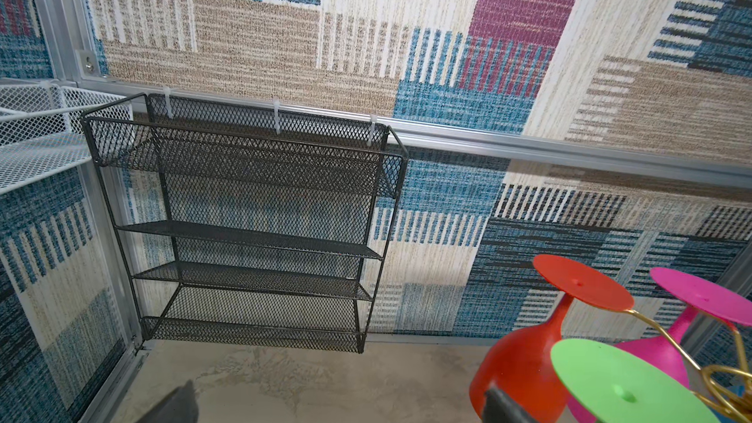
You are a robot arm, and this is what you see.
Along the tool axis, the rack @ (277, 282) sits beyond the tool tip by 36.2 cm.
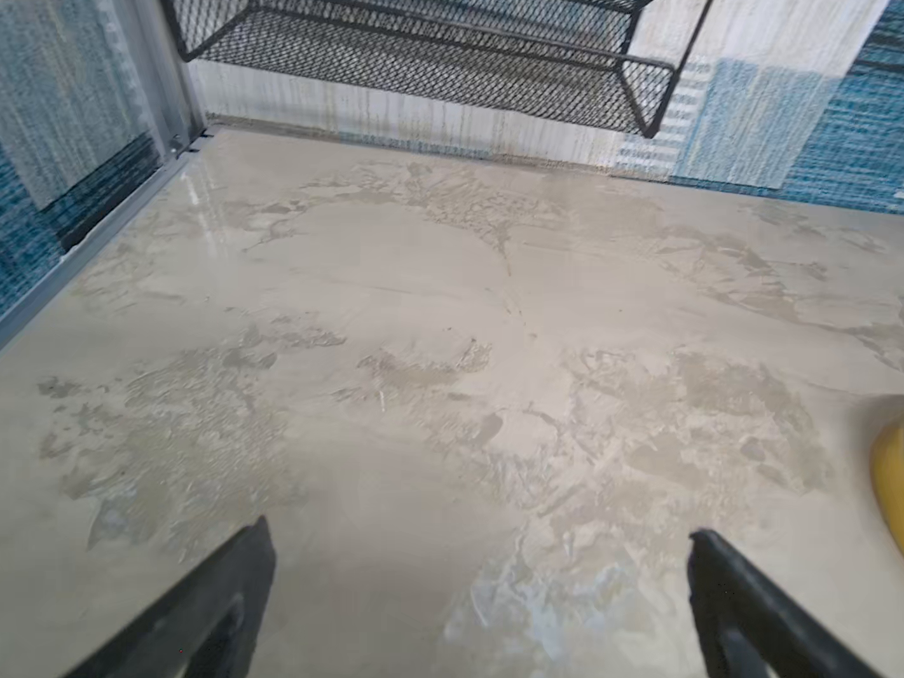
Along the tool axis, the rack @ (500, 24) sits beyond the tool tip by 36.1 cm.
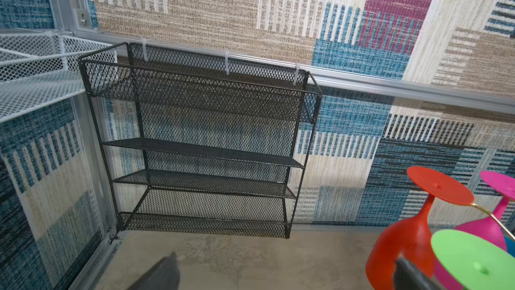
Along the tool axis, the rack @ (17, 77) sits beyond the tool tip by 23.2 cm.
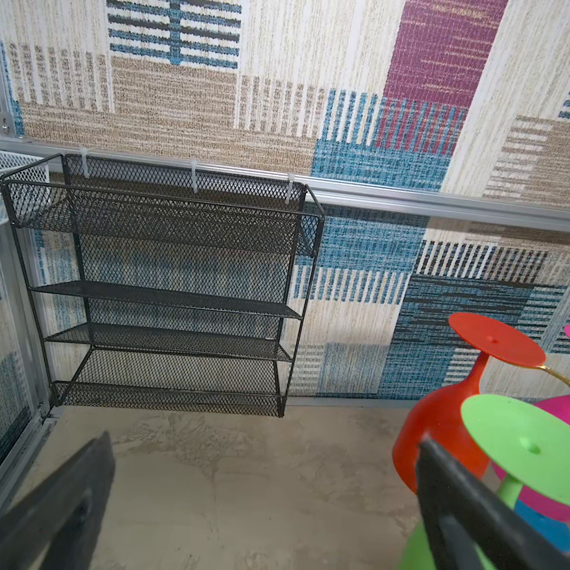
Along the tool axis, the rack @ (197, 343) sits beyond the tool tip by 36.4 cm.
